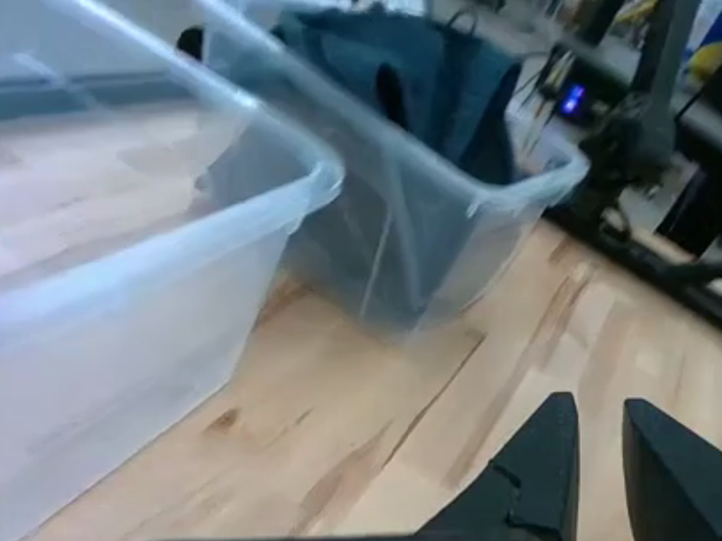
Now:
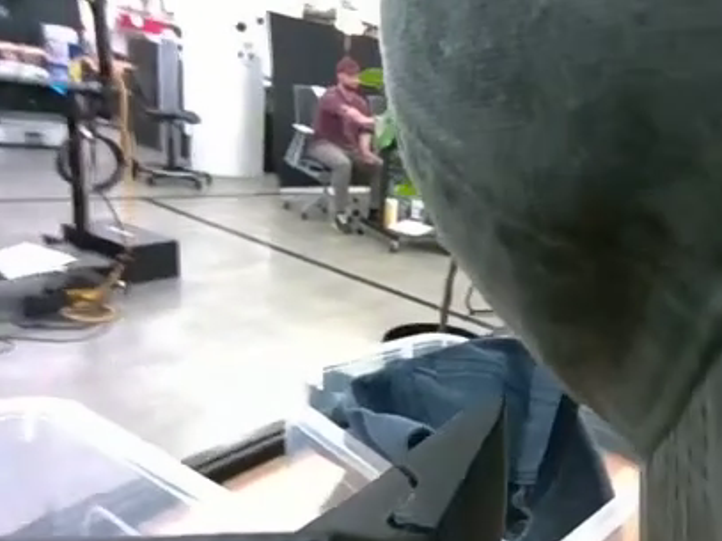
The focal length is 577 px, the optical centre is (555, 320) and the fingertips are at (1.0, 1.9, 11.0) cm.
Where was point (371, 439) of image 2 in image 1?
[327, 61]
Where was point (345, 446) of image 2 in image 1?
[295, 61]
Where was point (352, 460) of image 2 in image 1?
[303, 78]
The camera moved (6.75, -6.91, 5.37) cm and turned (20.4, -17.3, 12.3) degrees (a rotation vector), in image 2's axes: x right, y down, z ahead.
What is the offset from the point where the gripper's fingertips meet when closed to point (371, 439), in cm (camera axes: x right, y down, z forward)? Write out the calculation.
In image 1: (327, 61)
Lens distortion: small
Without the rotation = (327, 61) rotated by (-20.4, 17.3, -12.3) degrees = (500, 320)
Parallax in x = 500 - 371 = 129 px
Pixels from centre = 500 - 555 = -55 px
Depth = (focal length · move right - pixels from centre · move ahead) / parallax = (577 · 6.75 - (-55) · 5.37) / 129 = (3894.75 - (-295.35)) / 129 = 4190.1 / 129 = 32.5 cm
Right of the camera = (x - centre x) · depth / focal length = (371 - 555) · 32.5 / 577 = -10.4 cm
Down from the camera = (y - centre y) · depth / focal length = (439 - 320) · 32.5 / 577 = 6.7 cm
Offset = (right, down, depth) - fingertips = (-10.4, 6.7, 32.5) - (1.0, 1.9, 11.0) = (-11.4, 4.8, 21.5) cm
Would the fingertips close on that exact spot? no
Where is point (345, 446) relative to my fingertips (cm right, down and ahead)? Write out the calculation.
In image 1: (295, 61)
Lens distortion: small
Without the rotation = (295, 61) rotated by (-20.4, 17.3, -12.3) degrees = (475, 327)
Parallax in x = 475 - 345 = 130 px
Pixels from centre = 475 - 555 = -80 px
Depth = (focal length · move right - pixels from centre · move ahead) / parallax = (577 · 6.75 - (-80) · 5.37) / 130 = (3894.75 - (-429.6)) / 130 = 4324.35 / 130 = 33.3 cm
Right of the camera = (x - centre x) · depth / focal length = (345 - 555) · 33.3 / 577 = -12.1 cm
Down from the camera = (y - centre y) · depth / focal length = (446 - 320) · 33.3 / 577 = 7.3 cm
Offset = (right, down, depth) - fingertips = (-12.1, 7.3, 33.3) - (1.0, 1.9, 11.0) = (-13.1, 5.4, 22.3) cm
Would the fingertips close on that exact spot? no
